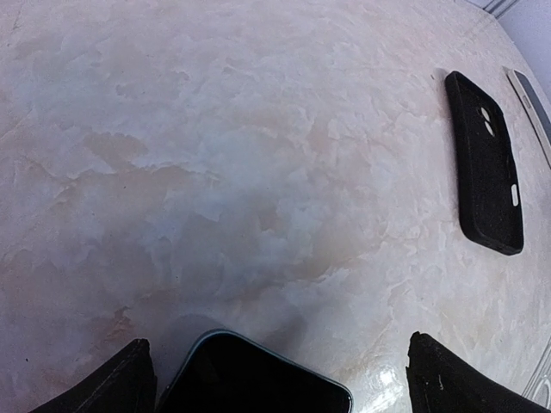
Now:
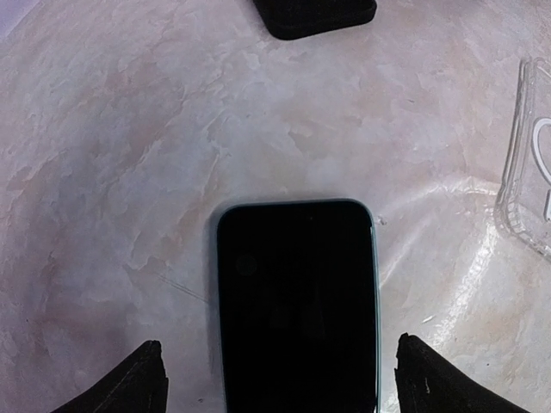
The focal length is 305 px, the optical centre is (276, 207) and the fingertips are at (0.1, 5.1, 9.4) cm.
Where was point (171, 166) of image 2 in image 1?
[347, 310]
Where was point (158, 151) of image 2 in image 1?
[341, 282]
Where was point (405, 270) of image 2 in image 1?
out of view
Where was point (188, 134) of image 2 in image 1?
[375, 283]
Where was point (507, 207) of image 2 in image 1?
out of view
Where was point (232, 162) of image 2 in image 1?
[396, 338]
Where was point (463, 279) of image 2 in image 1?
out of view
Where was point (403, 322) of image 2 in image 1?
out of view
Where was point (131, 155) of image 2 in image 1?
[310, 264]
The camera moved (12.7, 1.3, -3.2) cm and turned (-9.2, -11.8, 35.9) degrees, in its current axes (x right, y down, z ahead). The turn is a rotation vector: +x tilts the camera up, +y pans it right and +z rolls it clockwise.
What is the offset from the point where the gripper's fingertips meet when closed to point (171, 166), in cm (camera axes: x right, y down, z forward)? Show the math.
In image 1: (347, 310)
Lens distortion: small
Corrected for the turn = (347, 310) rotated by (9.2, 11.8, -35.9) degrees = (447, 184)
Parallax in x = 447 - 171 = 276 px
Pixels from centre = 447 - 276 = 171 px
Depth = (focal length · move right - pixels from centre · move ahead) / parallax = (305 · 12.7 - 171 · (-3.2)) / 276 = (3873.5 - (-547.2)) / 276 = 4420.7 / 276 = 16.0 cm
Right of the camera ≈ -5.8 cm
Down from the camera ≈ -2.2 cm
From the fingertips = (right, down, depth) - fingertips = (-5.8, -2.2, 16.0) - (0.1, 5.1, 9.4) = (-5.9, -7.3, 6.6) cm
Is that point where the fingertips would close? no
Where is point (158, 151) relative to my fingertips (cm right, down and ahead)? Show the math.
In image 1: (341, 282)
Lens distortion: small
Corrected for the turn = (341, 282) rotated by (9.2, 11.8, -35.9) degrees = (425, 163)
Parallax in x = 425 - 158 = 267 px
Pixels from centre = 425 - 276 = 149 px
Depth = (focal length · move right - pixels from centre · move ahead) / parallax = (305 · 12.7 - 149 · (-3.2)) / 267 = (3873.5 - (-476.8)) / 267 = 4350.3 / 267 = 16.3 cm
Right of the camera ≈ -6.7 cm
Down from the camera ≈ -3.2 cm
From the fingertips = (right, down, depth) - fingertips = (-6.7, -3.2, 16.3) - (0.1, 5.1, 9.4) = (-6.8, -8.3, 6.9) cm
Is that point where the fingertips would close? no
